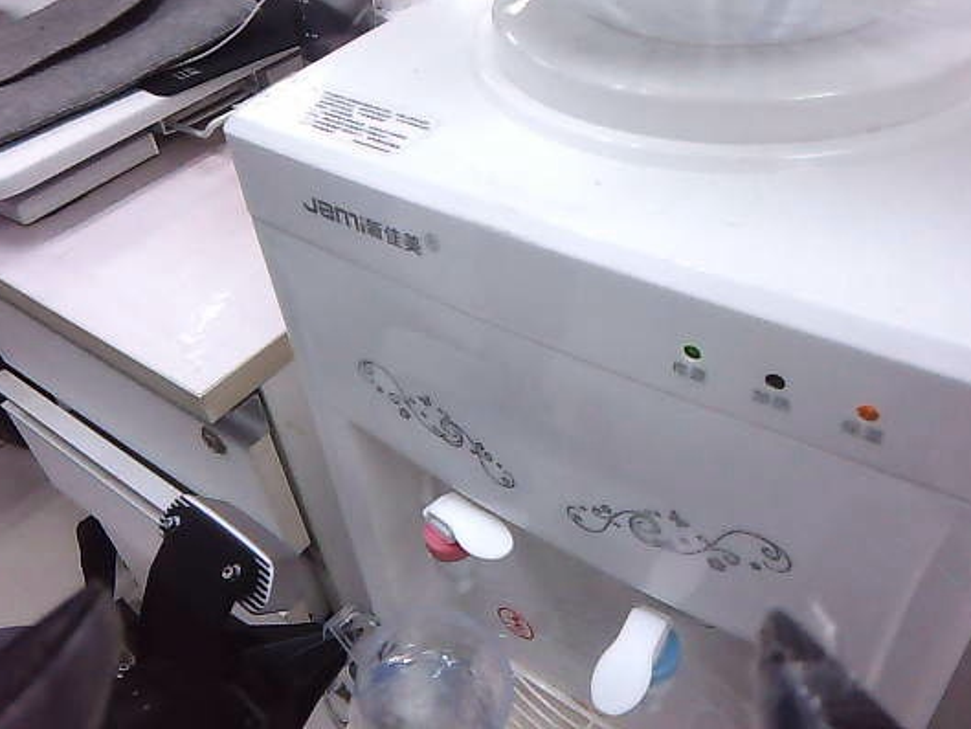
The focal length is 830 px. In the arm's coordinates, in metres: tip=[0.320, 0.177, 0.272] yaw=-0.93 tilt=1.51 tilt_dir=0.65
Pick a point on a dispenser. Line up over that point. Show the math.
Dispenser: at (683, 325)
Going straight down, the gripper lands: below the image
Gap right in the image ~ 0.048 m
Gap up in the image ~ 0.131 m
Image right, in the arm's axes = (cos(yaw), sin(yaw)) = (cos(-0.93), sin(-0.93)) = (0.598, -0.802)
Image up, in the arm's axes = (-sin(yaw), cos(yaw)) = (0.802, 0.598)
Move = gap right * image right + gap up * image up = 0.048 * (0.598, -0.802) + 0.131 * (0.802, 0.598) = (0.134, 0.040) m
Goal = tip + move = (0.320, 0.177) + (0.134, 0.040) = (0.454, 0.217) m
Length of the move = sqrt(0.134**2 + 0.040**2) = 0.140 m
Lined up already (within 0.02 m)? 0.140 >= 0.02, so no
